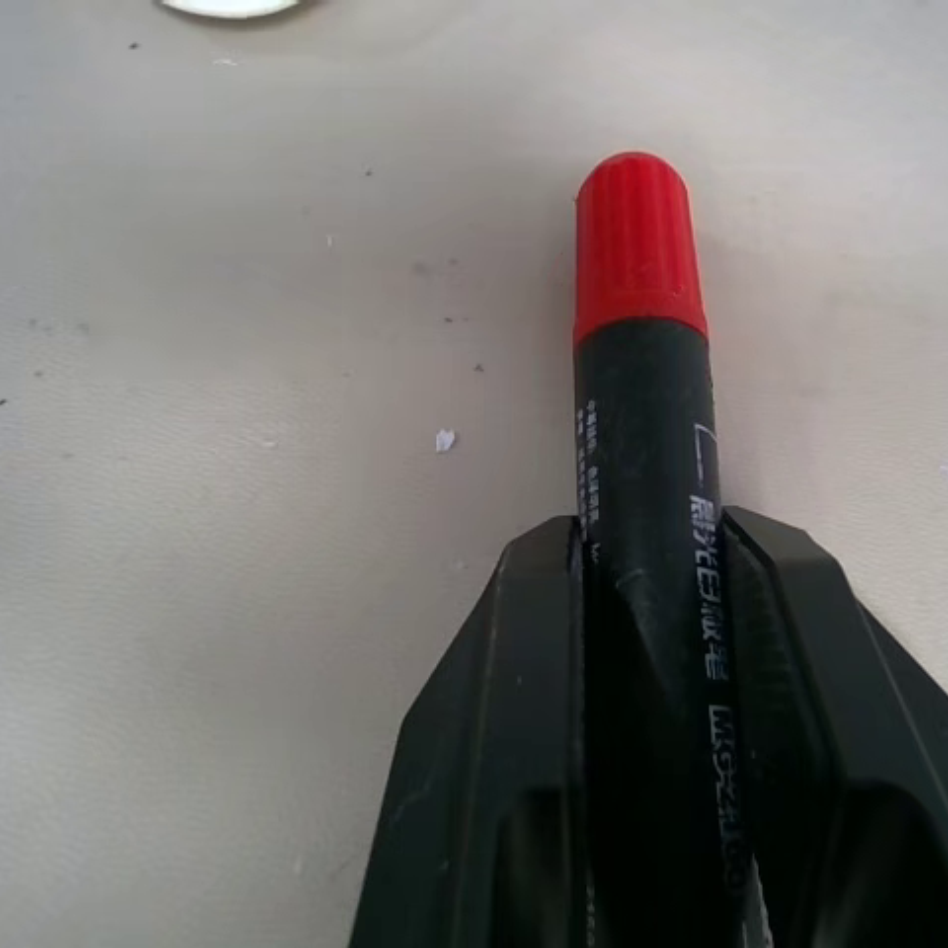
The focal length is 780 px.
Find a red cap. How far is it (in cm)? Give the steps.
Position in the image: (636, 245)
Opposite edges: (577, 248), (691, 243)
Span in the image = √((691 - 577)² + (248 - 243)²) = 114 px
Physical span ≈ 1.5 cm
Depth = focal length × physical span / span in the image = 780 × 1.5 / 114 = 10.3 cm
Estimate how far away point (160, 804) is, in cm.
8.8
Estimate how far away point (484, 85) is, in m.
0.133
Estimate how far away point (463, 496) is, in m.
0.105
